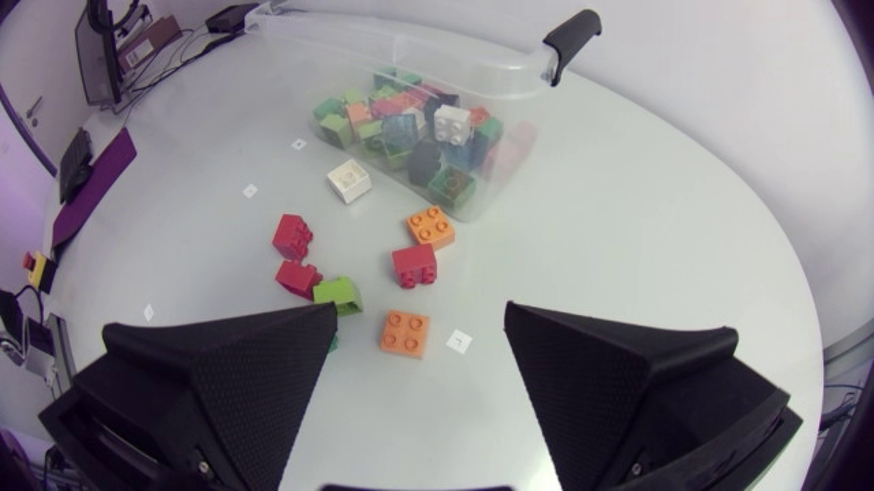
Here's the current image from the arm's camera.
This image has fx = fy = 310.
* **the orange brick width:** 3 centimeters
* **the orange brick distance from viewpoint:** 22 centimeters
